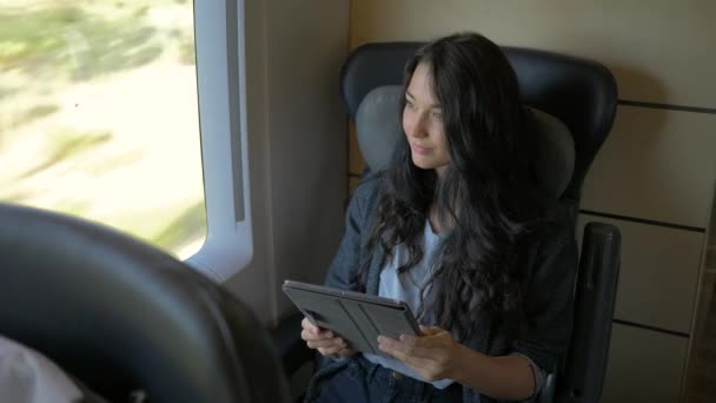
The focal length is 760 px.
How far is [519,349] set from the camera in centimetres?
140

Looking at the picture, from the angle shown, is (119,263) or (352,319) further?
(352,319)

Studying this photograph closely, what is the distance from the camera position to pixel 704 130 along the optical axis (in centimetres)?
170

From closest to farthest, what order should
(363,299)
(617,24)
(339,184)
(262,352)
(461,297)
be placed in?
(262,352) < (363,299) < (461,297) < (617,24) < (339,184)

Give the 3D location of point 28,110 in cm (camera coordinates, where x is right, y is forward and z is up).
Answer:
(-53, 122, 15)

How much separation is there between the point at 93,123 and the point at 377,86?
0.65 meters

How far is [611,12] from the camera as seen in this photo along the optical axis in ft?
5.58

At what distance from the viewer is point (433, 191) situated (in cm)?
150

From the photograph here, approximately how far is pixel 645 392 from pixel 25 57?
5.50 feet

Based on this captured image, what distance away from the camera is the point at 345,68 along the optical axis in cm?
178

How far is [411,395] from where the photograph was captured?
145cm

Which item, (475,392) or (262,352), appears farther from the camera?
(475,392)

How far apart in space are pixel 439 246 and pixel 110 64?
69 cm

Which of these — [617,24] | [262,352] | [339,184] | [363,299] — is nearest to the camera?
[262,352]

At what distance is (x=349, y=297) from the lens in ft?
3.79

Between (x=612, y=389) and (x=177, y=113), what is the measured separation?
135 cm

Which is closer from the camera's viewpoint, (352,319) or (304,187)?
(352,319)

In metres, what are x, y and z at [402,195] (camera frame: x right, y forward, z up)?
(0.08, 1.46, 0.01)

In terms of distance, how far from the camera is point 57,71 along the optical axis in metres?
1.25

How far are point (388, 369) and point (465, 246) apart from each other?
11.8 inches

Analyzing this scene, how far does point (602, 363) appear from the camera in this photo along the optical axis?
1383mm

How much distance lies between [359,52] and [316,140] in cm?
26

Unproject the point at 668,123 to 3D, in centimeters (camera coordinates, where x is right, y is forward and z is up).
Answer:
(70, 173, 18)
